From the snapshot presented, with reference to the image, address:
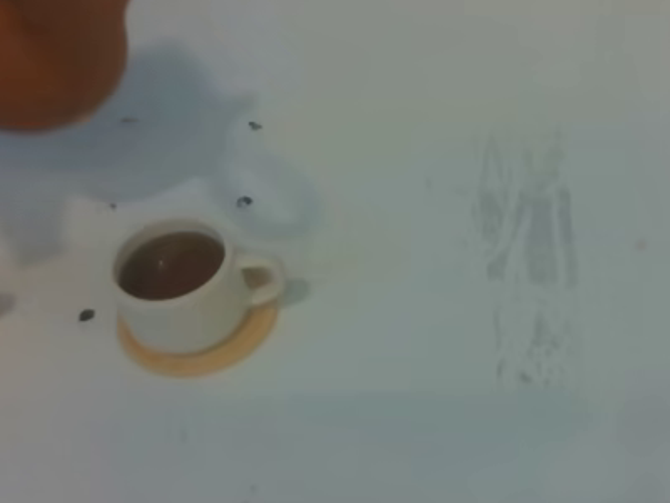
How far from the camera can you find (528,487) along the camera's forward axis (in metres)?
0.38

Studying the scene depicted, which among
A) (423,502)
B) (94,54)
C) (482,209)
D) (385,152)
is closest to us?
(423,502)

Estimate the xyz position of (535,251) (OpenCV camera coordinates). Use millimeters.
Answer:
(95, 0, 472)

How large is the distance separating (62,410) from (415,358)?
15.4 cm

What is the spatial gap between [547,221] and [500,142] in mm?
64

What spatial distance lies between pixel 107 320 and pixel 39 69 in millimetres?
123

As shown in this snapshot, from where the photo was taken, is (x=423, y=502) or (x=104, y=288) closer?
(x=423, y=502)

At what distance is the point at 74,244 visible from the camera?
20.41 inches

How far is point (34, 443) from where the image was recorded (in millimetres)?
434

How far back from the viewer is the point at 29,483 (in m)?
0.42

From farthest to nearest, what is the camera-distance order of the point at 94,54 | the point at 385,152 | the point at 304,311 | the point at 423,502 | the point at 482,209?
the point at 385,152 → the point at 482,209 → the point at 304,311 → the point at 94,54 → the point at 423,502

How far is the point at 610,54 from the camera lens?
0.57 m

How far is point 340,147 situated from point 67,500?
23.3 cm

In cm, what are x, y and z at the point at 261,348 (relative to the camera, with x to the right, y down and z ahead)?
(-3.3, 4.4, 45.4)

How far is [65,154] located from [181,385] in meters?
0.18

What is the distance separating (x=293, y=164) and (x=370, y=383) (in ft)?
0.51

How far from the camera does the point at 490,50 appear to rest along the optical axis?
1.935 ft

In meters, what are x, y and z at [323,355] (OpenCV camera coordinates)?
(-0.005, 0.046, 0.446)

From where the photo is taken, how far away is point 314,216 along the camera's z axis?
20.07 inches

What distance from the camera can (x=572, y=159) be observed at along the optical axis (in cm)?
51.4

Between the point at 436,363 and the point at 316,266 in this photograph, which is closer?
the point at 436,363

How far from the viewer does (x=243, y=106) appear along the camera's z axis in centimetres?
58.2

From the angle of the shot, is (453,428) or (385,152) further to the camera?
(385,152)
